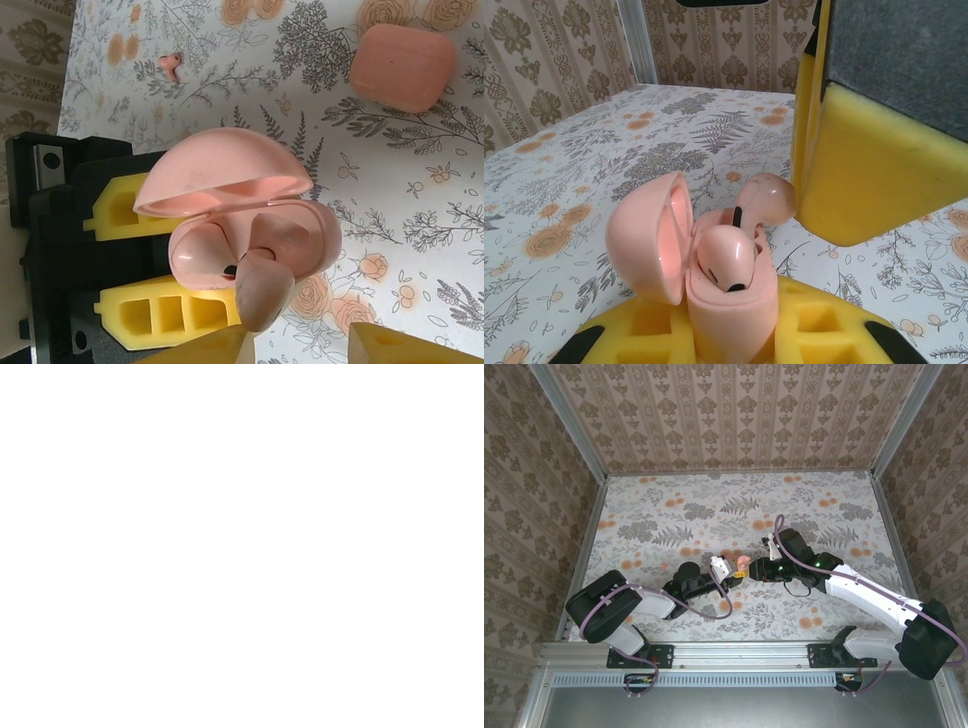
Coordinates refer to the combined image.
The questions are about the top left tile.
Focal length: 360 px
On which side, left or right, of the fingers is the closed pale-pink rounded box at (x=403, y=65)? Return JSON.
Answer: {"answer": "right"}
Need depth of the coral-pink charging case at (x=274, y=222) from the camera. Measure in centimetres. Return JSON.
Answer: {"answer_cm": 9.7}
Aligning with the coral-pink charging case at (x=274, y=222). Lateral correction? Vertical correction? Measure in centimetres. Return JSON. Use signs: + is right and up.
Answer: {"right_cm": -0.7, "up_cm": 2.6}
